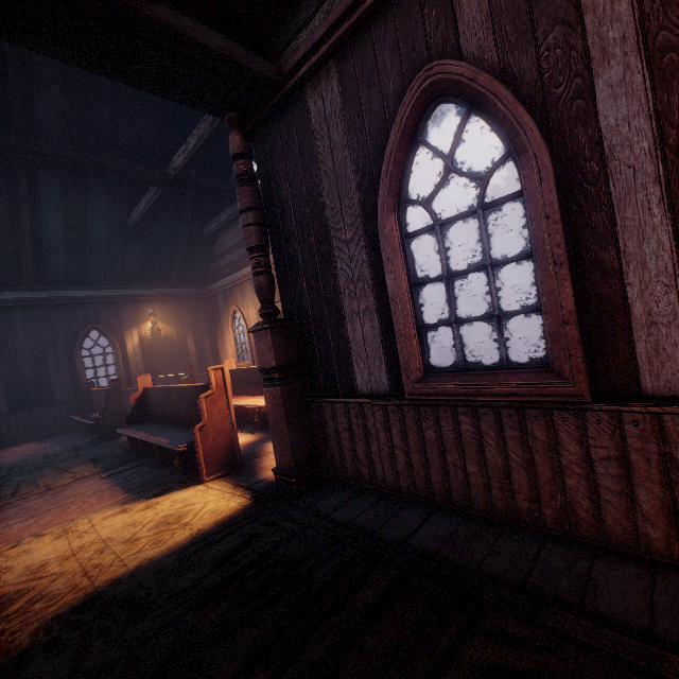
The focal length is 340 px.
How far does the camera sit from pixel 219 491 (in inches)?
140

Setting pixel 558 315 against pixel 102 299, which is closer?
pixel 558 315

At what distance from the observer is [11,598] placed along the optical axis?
2.35 meters

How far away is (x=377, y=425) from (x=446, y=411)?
701mm

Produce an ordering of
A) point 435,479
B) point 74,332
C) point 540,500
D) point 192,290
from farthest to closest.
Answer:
point 192,290, point 74,332, point 435,479, point 540,500

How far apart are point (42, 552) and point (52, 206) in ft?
31.0

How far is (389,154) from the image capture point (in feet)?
8.23

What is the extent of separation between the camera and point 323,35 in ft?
9.14

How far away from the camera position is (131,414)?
5.98m

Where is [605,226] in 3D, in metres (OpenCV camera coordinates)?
(1.40, -0.59, 1.79)

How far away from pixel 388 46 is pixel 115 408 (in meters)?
8.28

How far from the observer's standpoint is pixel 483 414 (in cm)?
232

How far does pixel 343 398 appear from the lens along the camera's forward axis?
3.23 m

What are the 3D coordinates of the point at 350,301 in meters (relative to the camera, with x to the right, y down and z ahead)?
(0.10, -0.34, 3.07)

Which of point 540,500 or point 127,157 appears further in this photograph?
point 127,157

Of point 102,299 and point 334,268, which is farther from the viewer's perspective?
point 102,299

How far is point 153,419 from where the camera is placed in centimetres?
598

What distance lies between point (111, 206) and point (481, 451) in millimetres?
11522

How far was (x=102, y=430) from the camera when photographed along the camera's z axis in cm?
737

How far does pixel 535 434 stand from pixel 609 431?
0.37m

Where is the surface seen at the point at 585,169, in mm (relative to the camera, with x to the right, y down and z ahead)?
(1311, -909, 1812)

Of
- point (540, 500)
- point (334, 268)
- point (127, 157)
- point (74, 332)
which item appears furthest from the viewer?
point (74, 332)

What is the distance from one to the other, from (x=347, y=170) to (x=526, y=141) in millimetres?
1438
